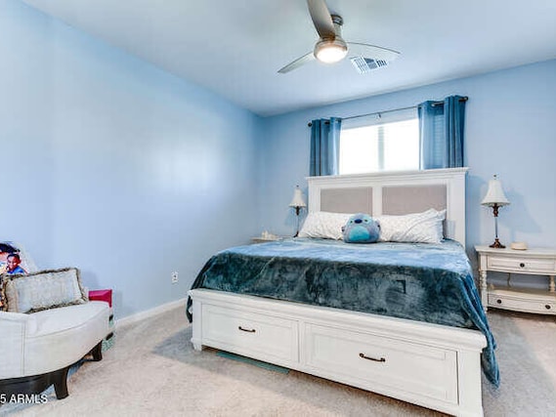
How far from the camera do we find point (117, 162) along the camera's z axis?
2.80m

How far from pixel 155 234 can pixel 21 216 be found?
3.69ft

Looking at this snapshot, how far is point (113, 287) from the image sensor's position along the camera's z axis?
2.75 m

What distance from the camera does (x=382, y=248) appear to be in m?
2.38

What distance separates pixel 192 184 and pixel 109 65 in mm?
1384

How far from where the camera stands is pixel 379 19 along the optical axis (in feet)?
7.59

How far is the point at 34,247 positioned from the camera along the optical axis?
7.41 feet

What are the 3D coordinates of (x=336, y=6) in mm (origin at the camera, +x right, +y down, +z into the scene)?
(434, -1487, 2162)

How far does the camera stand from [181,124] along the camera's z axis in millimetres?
3407

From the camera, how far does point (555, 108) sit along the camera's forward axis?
9.50ft

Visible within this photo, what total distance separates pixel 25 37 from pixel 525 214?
15.4ft

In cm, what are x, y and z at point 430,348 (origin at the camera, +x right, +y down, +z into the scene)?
(76, 70, 145)

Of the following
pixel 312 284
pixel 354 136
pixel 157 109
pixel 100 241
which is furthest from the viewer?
pixel 354 136

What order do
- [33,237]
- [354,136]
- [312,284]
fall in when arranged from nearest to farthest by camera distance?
[312,284], [33,237], [354,136]

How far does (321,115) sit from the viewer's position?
426 cm

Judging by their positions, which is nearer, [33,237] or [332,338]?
[332,338]

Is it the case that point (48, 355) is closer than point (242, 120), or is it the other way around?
point (48, 355)

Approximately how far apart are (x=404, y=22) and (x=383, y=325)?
2.32m

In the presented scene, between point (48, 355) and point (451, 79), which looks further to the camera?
point (451, 79)

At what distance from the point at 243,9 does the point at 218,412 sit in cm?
265

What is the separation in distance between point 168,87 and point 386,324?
313 centimetres

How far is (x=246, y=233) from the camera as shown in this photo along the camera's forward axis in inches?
176

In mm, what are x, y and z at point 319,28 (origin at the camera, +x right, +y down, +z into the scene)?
(277, -1203, 1972)
